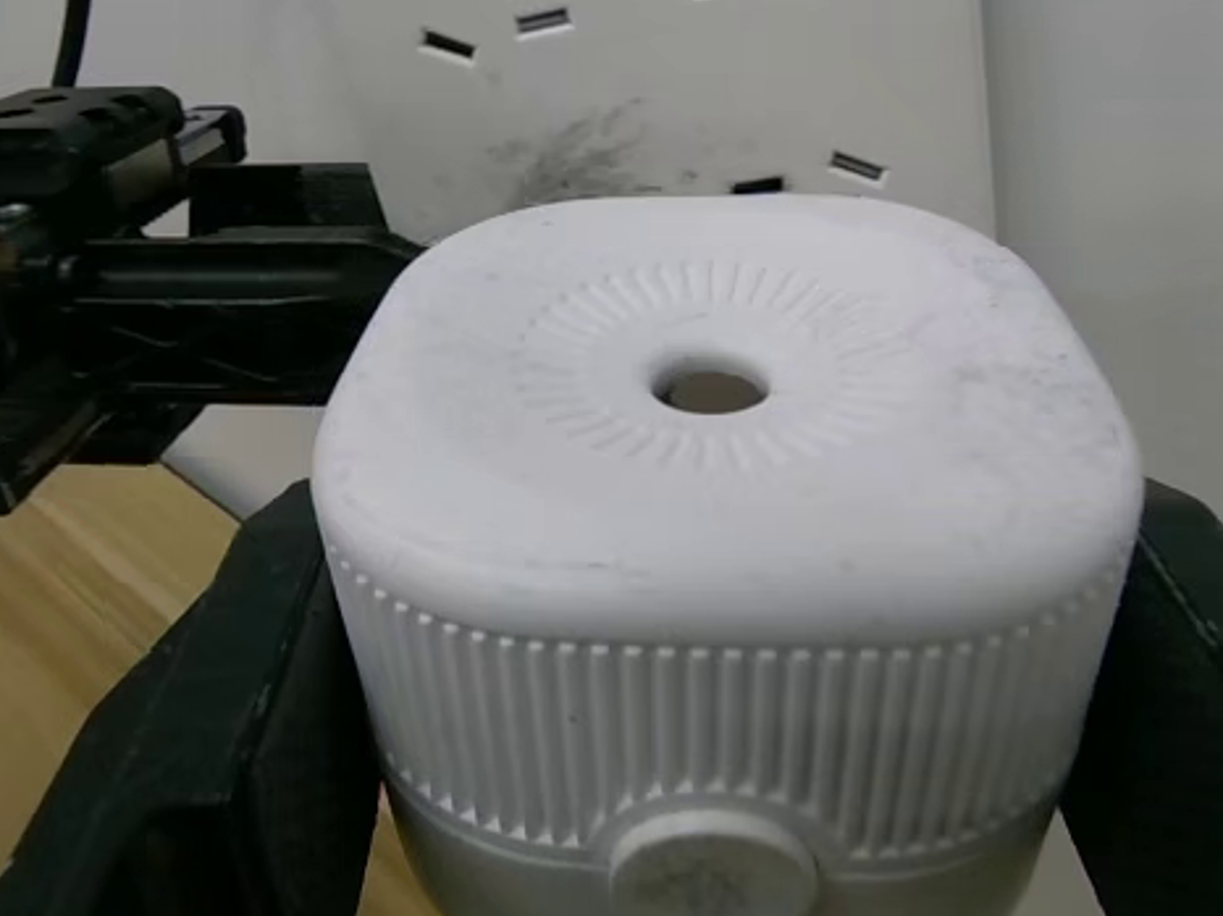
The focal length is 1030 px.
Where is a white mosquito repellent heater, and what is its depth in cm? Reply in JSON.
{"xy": [728, 505], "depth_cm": 6.3}
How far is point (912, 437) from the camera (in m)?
0.068
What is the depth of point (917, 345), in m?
0.078
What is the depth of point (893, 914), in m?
0.070
